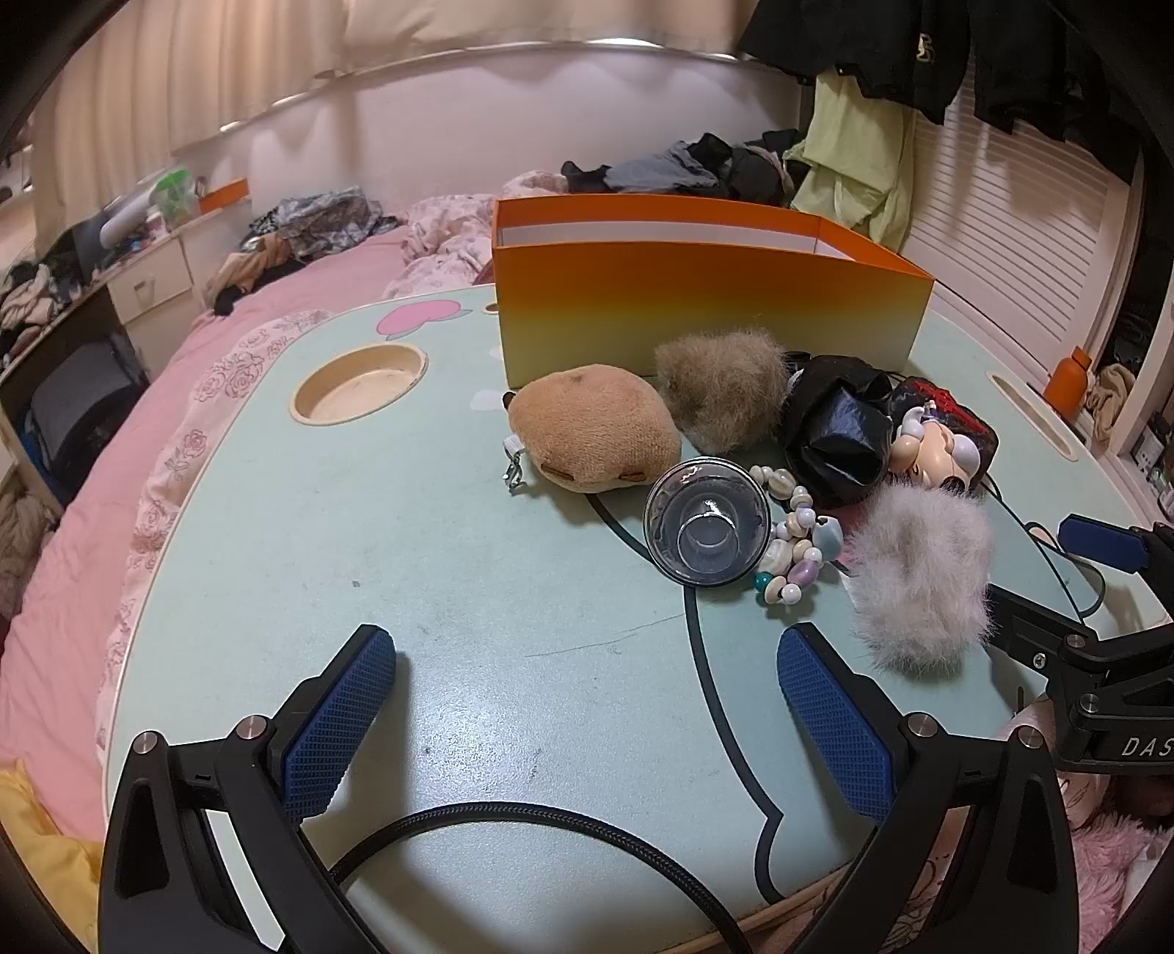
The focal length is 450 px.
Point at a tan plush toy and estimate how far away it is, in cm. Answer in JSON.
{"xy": [596, 428], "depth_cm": 13.4}
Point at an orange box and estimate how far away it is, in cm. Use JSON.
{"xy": [601, 279], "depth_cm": 16.2}
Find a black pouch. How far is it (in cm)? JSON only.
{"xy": [833, 432], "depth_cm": 12.1}
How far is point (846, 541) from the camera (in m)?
0.134
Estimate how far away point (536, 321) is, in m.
0.172
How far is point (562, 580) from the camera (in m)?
0.128
